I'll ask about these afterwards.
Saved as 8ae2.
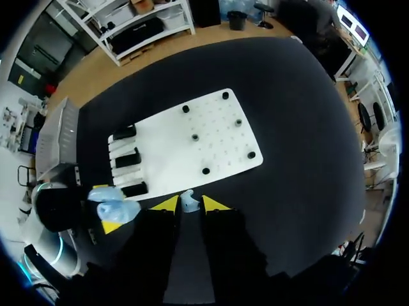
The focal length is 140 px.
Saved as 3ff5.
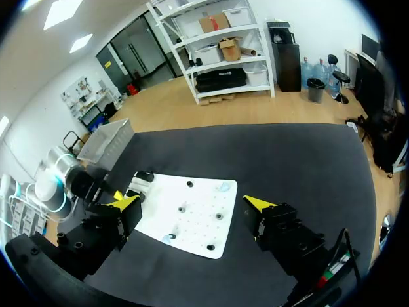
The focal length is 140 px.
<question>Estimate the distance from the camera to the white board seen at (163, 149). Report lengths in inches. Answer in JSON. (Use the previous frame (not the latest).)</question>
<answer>{"estimate_in": 9.7}</answer>
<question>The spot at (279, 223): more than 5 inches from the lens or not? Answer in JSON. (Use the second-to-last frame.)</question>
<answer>{"estimate": true}</answer>
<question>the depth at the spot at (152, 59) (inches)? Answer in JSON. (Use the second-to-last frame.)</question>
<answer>{"estimate_in": 52.8}</answer>
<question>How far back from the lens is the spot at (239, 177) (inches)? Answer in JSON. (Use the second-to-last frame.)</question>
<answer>{"estimate_in": 8.6}</answer>
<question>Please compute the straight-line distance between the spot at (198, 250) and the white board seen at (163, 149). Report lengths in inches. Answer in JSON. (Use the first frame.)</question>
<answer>{"estimate_in": 8.1}</answer>
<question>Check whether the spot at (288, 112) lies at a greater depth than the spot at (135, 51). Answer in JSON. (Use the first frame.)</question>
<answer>{"estimate": false}</answer>
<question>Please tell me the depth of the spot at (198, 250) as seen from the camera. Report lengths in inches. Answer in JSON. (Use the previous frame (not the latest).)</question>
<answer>{"estimate_in": 7.9}</answer>
